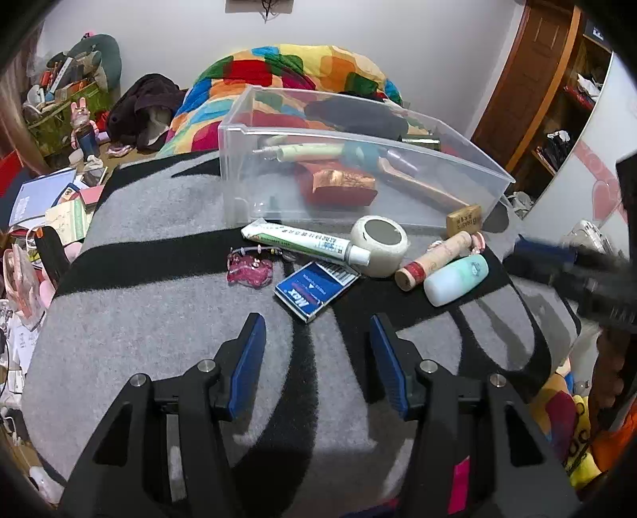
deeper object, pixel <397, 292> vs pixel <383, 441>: pixel <397, 292>
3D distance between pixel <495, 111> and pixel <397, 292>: 2476 mm
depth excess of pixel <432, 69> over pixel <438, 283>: 1246 mm
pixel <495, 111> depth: 1498 mm
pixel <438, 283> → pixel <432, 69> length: 2147 mm
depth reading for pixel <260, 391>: 100 mm
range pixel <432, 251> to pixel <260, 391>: 139 mm
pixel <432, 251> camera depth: 159 mm
